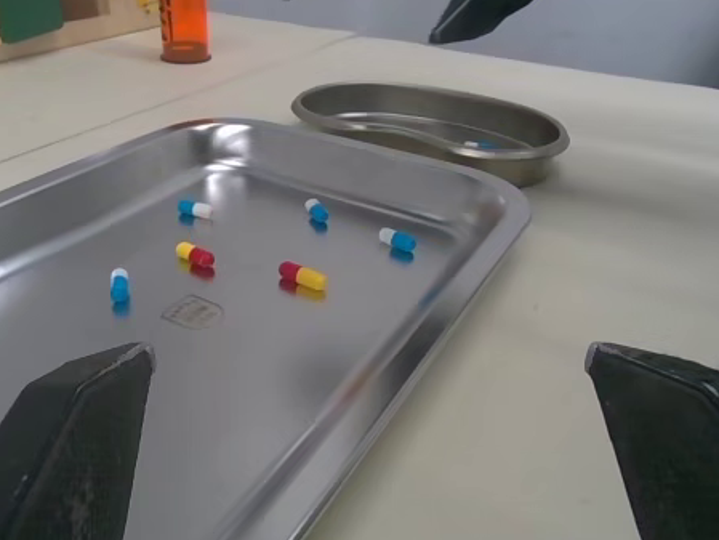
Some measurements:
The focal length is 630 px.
- Okay, how far behind the spot at (337,245) does the spot at (151,122) sit?
- by 134 mm
- Give the depth of the spot at (200,162) relative to the camera.
- Estimated at 367 mm.
- Guess how far the spot at (188,295) is from the lens.
- Depth: 252 mm.
- Camera-to-spot at (356,338) range?
- It's roughly 233 mm from the lens.
- Distance of the spot at (436,156) relative to the spot at (337,245)?
- It comes to 104 mm.
- Guess how far the spot at (95,141) is from the lens.
- About 391 mm from the camera.
- Please estimate how far the spot at (188,295) lies from the spot at (200,162).
- About 138 mm apart.
